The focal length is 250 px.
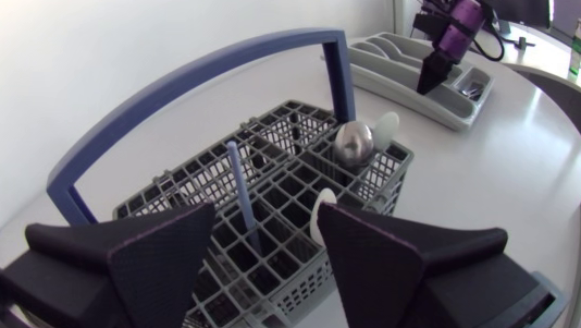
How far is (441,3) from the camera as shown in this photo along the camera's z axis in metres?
0.279

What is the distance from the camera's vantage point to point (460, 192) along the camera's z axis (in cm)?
27.4

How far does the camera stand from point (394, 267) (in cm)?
5.4

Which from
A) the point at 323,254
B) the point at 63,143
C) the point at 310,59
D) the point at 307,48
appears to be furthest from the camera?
the point at 307,48

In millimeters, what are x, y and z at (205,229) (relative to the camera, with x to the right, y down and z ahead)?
(-33, 26, 89)

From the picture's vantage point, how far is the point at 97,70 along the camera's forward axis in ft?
1.330

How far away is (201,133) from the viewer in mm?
460

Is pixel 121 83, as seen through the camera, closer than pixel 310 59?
Yes

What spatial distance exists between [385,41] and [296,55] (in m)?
0.277

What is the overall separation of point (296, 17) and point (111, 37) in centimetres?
58.0

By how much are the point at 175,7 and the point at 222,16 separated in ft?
0.450

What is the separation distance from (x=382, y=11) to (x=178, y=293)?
1367 mm

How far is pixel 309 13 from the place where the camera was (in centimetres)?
75.1

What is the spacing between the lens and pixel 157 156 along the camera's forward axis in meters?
0.427

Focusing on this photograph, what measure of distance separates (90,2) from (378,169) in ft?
2.042

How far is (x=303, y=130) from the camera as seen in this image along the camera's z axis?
218 mm

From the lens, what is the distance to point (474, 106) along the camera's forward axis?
349mm

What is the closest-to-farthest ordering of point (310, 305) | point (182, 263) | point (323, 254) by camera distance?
point (182, 263) < point (323, 254) < point (310, 305)

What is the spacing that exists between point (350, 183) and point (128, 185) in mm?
391

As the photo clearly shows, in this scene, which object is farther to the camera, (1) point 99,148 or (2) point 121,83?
(2) point 121,83

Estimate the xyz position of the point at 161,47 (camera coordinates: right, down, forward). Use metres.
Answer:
(-0.311, -0.283, 0.494)

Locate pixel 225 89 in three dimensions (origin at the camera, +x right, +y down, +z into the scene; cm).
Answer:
(-16.3, -18.7, 59.0)

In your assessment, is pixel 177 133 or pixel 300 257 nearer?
pixel 300 257
